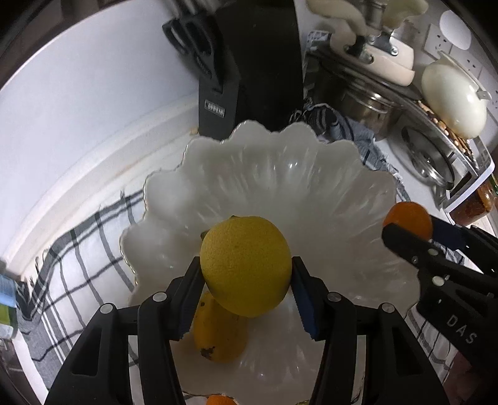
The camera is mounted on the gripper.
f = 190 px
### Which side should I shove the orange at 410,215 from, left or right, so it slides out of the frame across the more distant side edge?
right

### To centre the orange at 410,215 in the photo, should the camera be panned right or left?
right

